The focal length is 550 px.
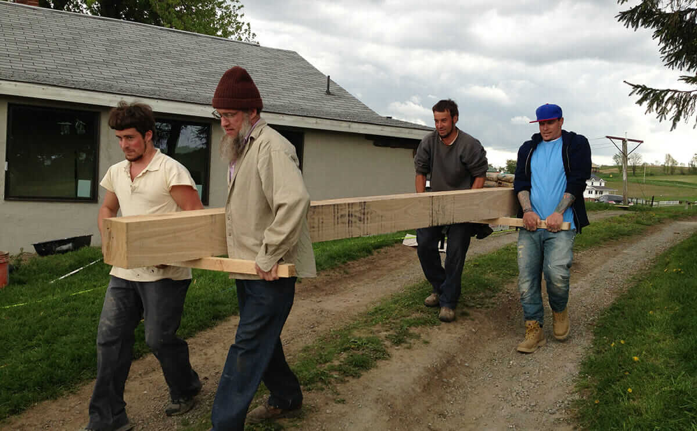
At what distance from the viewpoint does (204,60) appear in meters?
14.4

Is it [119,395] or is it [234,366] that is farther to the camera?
[119,395]

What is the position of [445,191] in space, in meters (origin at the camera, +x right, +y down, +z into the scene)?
(0.85, -0.21, 4.85)

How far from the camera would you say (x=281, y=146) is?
297 centimetres

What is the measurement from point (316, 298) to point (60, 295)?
10.3ft

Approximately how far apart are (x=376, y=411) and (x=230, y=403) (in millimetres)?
1183

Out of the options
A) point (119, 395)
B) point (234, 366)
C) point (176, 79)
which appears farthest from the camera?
point (176, 79)

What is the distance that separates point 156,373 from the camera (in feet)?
15.4

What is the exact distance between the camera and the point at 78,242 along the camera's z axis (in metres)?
9.67

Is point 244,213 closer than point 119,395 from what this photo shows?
Yes

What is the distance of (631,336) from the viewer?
15.7 ft

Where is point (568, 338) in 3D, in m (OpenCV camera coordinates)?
(2.04, 1.15, 5.11)

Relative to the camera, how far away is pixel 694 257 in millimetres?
7699

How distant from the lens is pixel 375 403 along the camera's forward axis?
3.89 m

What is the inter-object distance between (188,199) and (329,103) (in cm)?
1119

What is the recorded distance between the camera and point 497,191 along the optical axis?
517cm

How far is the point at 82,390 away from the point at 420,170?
3724 millimetres

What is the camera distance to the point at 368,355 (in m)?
4.61

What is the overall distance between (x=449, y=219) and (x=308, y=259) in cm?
195

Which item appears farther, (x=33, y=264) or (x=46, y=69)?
(x=46, y=69)

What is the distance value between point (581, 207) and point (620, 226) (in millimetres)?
9206

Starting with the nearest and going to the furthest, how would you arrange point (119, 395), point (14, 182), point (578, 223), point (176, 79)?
point (119, 395)
point (578, 223)
point (14, 182)
point (176, 79)

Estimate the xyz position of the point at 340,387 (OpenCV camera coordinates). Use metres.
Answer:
(-0.06, 1.28, 4.10)
